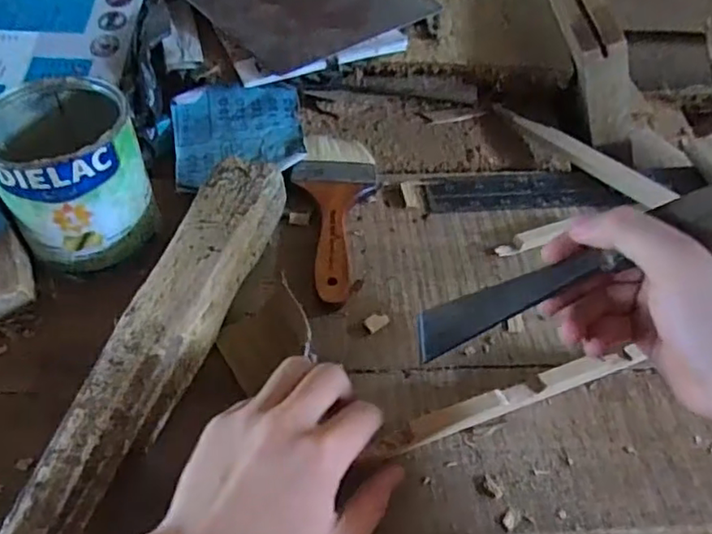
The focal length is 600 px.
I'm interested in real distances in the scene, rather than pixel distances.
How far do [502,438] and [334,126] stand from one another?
1.119 ft

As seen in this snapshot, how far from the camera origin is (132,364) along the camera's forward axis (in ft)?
1.12

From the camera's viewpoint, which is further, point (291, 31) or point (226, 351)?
point (291, 31)

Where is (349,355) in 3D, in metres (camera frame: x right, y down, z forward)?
(-0.004, 0.059, 0.402)

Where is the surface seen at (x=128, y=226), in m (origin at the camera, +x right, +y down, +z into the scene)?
(-0.163, -0.029, 0.428)

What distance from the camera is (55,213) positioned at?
391mm

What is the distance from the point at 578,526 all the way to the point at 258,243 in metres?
0.27

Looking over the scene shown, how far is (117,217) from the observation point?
1.368ft

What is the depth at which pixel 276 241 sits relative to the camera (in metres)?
0.47

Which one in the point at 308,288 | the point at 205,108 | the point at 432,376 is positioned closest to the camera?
the point at 432,376

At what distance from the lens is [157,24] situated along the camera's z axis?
0.56 meters

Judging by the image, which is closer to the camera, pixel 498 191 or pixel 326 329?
pixel 326 329

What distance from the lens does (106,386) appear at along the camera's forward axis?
33.3 centimetres

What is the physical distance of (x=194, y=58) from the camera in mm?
536

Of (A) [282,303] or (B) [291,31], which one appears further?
(B) [291,31]

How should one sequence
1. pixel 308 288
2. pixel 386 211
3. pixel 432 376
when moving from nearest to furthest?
pixel 432 376
pixel 308 288
pixel 386 211

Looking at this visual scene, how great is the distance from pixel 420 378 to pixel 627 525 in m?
0.14

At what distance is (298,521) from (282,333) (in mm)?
153

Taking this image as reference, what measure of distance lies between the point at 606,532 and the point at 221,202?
12.32 inches

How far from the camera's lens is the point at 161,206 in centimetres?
49.4

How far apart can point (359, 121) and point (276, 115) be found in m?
0.08

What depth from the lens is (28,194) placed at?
1.231 feet

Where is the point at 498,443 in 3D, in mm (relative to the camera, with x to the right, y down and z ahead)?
(85, 105, 364)
